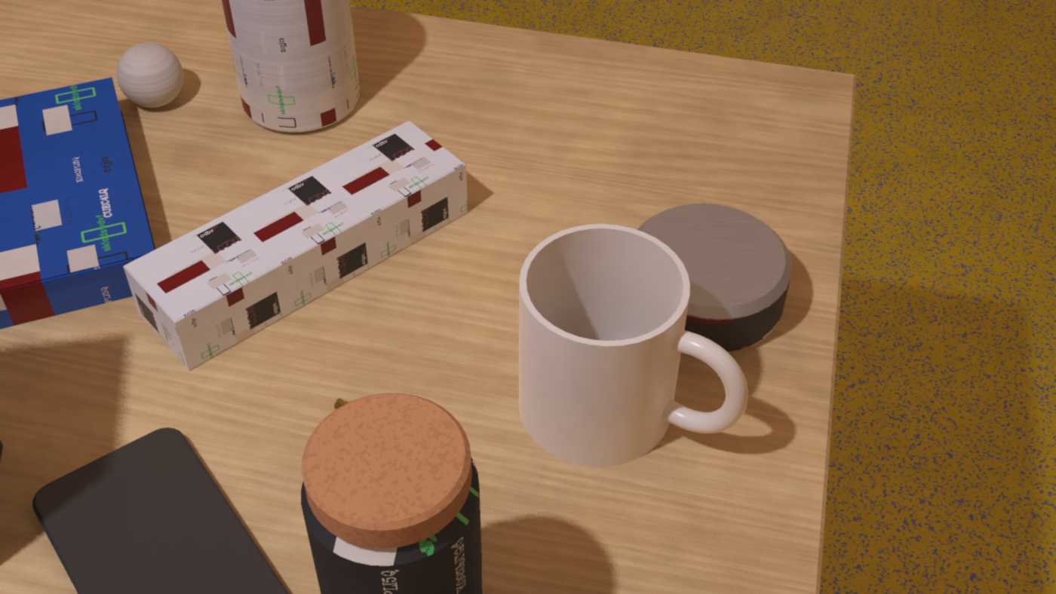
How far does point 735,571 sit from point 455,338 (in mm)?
189

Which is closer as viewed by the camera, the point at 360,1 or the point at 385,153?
the point at 385,153

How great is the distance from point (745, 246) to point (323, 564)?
299 millimetres

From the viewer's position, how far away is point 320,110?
742 mm

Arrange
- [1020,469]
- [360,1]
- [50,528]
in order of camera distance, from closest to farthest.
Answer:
[50,528], [1020,469], [360,1]

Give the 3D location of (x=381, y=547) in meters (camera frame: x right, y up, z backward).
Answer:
(-0.050, -0.086, -0.418)

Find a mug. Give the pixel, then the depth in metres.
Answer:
(610, 379), 0.536 metres

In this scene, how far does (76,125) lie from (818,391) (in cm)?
44.7

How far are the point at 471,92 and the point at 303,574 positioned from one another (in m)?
0.357

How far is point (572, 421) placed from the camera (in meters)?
0.562

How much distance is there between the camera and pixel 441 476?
423mm

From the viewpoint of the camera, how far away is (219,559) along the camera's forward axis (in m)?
0.537

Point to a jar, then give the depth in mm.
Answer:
[392, 500], 416 mm

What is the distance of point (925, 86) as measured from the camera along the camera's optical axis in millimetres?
1800

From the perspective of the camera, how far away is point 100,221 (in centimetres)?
65.9

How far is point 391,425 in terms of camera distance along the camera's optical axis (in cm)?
43.8

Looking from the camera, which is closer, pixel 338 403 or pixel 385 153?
pixel 338 403

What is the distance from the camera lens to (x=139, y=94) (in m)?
0.747

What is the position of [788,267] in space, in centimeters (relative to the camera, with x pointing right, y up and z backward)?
(13.4, 1.5, -63.0)
